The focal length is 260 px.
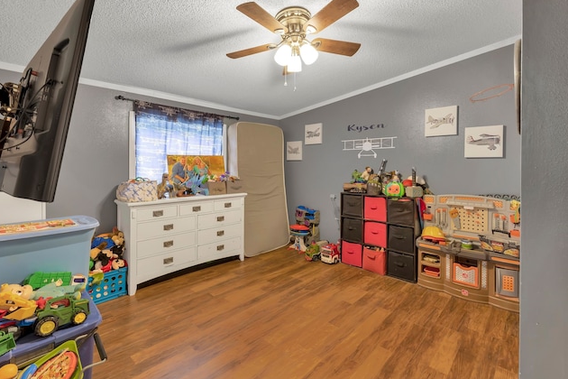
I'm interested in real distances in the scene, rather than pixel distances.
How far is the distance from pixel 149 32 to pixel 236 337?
233 cm

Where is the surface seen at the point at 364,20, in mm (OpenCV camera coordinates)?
(606, -1271, 1967)

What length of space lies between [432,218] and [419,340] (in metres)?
1.48

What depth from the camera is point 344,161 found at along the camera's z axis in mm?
3724

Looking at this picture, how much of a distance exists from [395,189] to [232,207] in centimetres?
201

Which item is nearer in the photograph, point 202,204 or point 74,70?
point 74,70

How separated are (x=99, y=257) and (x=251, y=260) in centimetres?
172

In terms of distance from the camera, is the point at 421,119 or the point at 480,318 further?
the point at 421,119

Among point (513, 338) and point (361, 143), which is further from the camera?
point (361, 143)

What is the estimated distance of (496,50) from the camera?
8.42ft

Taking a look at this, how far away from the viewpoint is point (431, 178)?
9.88 ft

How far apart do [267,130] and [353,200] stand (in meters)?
1.74

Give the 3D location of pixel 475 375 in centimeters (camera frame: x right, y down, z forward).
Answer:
(115, 111, 156)

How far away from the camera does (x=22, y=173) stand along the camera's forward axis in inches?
29.6

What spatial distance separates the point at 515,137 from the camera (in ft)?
8.18

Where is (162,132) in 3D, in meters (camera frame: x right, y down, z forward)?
(-1.49, -0.70, 3.20)

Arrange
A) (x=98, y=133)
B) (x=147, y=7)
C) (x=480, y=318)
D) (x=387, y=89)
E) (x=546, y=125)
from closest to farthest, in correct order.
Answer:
(x=546, y=125) < (x=147, y=7) < (x=480, y=318) < (x=98, y=133) < (x=387, y=89)

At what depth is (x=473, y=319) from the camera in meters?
2.15

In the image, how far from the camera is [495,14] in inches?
79.6

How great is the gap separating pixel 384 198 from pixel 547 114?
2619 mm

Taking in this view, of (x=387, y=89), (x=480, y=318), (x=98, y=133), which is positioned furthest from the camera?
(x=387, y=89)

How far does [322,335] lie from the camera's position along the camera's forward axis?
1947 mm

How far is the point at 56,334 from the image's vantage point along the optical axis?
0.79 m
